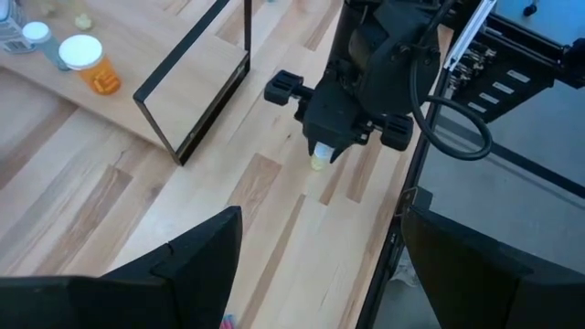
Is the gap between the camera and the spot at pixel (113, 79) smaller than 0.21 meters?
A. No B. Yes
A
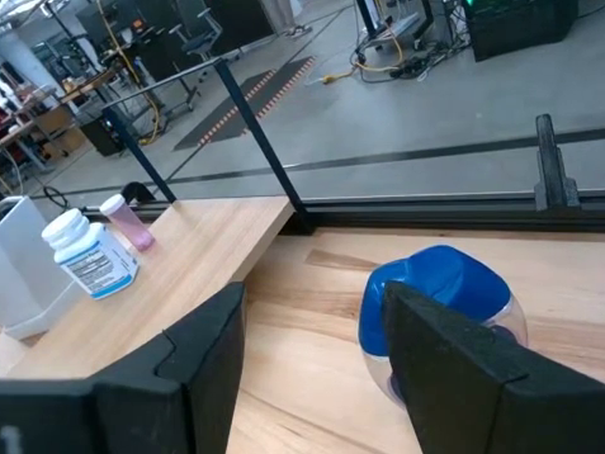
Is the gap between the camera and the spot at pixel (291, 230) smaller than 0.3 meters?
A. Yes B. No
B
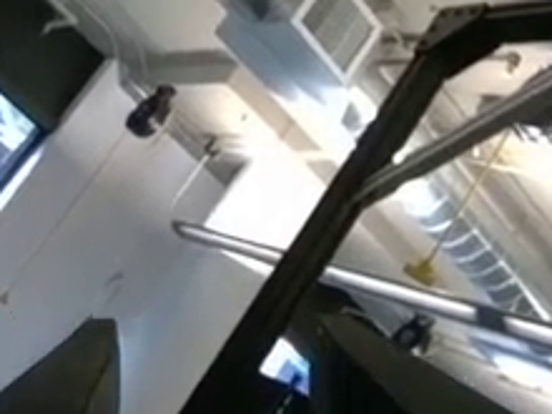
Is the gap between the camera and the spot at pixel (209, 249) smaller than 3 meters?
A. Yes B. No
B
